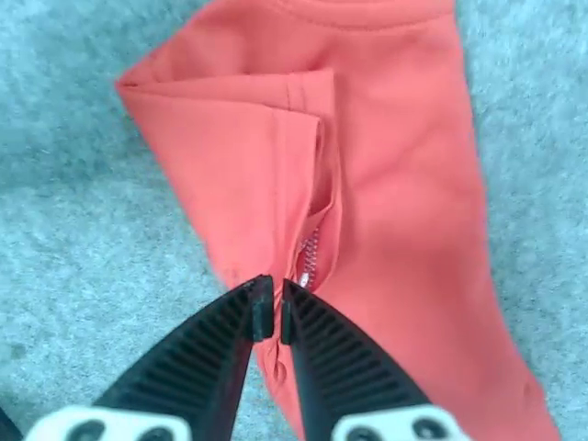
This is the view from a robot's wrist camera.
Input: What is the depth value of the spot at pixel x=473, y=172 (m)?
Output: 0.196
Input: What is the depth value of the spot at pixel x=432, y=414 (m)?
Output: 0.075
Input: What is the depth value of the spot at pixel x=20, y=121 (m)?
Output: 0.181
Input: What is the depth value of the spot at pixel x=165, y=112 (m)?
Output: 0.169
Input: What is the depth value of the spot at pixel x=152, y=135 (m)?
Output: 0.173
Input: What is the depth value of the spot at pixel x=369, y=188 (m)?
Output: 0.191
